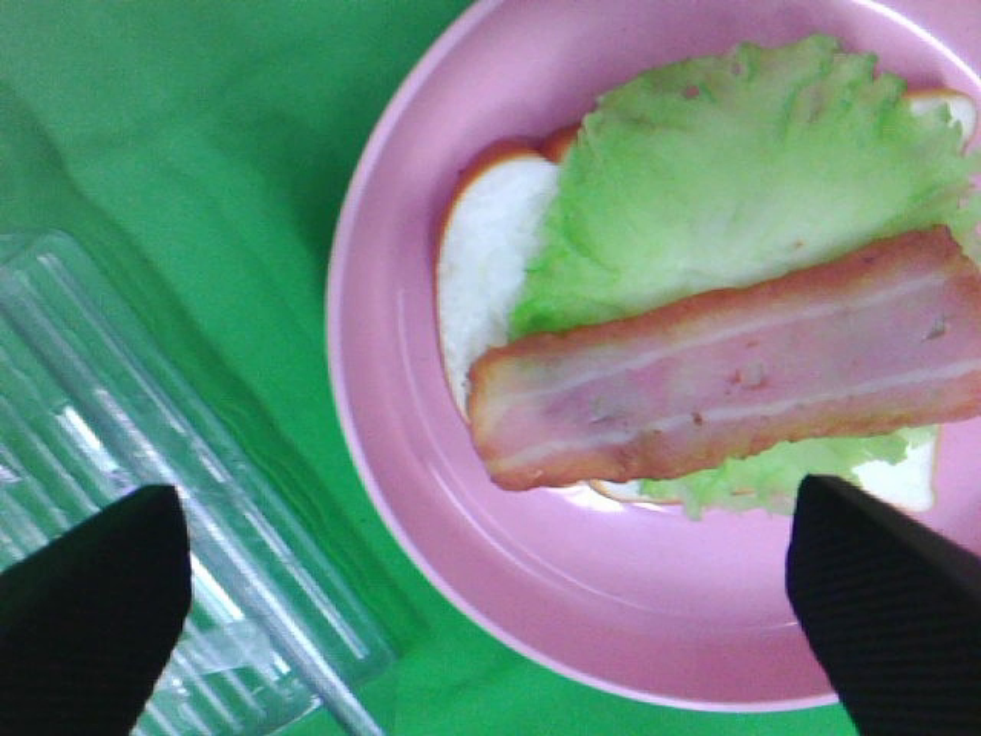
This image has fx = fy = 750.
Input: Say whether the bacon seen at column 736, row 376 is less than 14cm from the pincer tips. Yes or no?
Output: Yes.
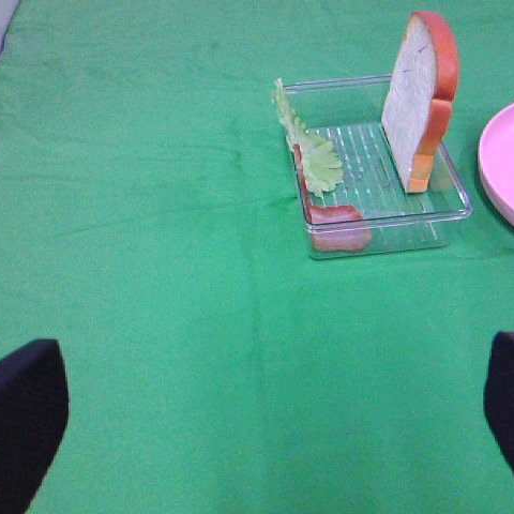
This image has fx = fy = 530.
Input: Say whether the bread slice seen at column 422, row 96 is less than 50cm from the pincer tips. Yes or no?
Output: Yes.
